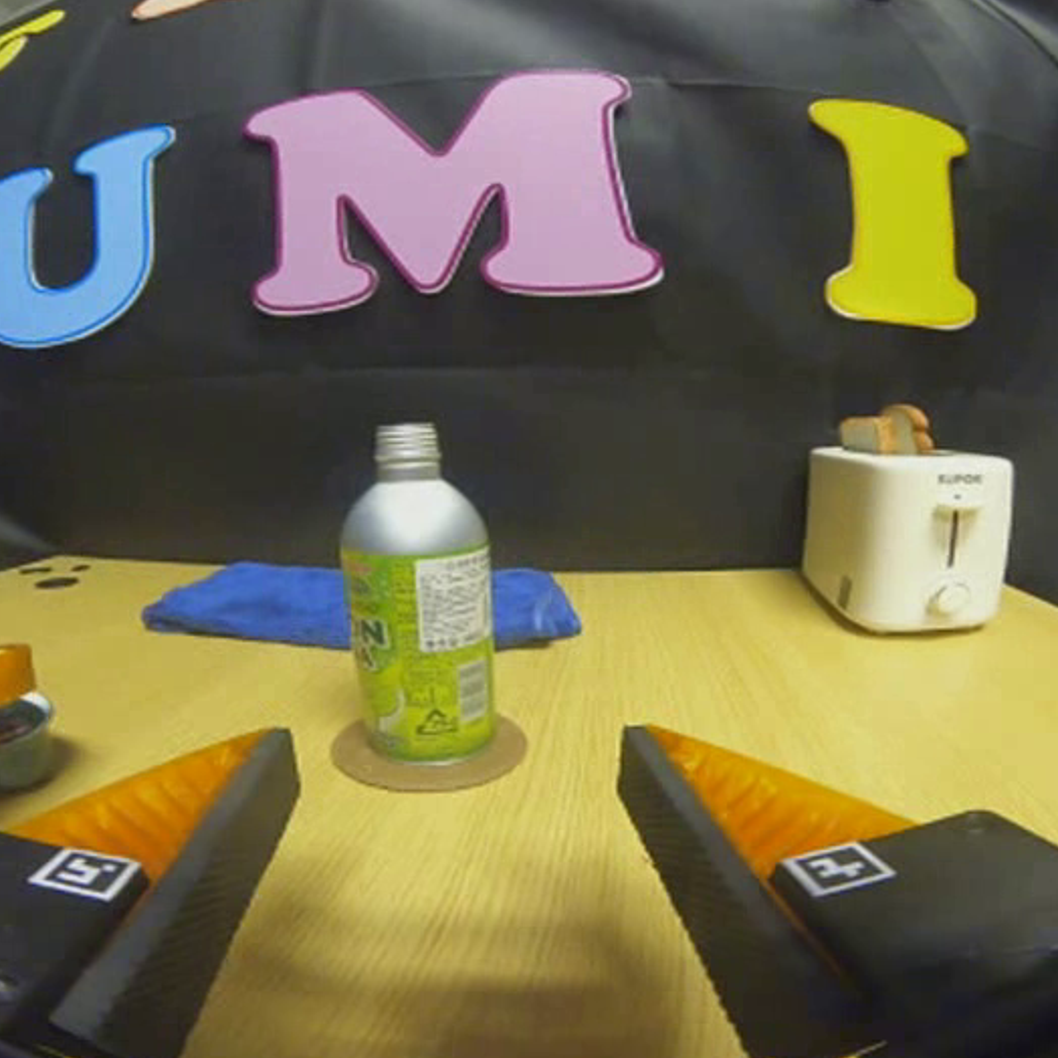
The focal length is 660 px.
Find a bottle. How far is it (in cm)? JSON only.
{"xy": [414, 598], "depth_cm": 28.2}
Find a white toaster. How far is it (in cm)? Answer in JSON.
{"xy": [909, 536], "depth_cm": 39.2}
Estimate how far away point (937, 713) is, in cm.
29.4
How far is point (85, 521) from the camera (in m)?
0.761
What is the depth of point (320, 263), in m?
0.602
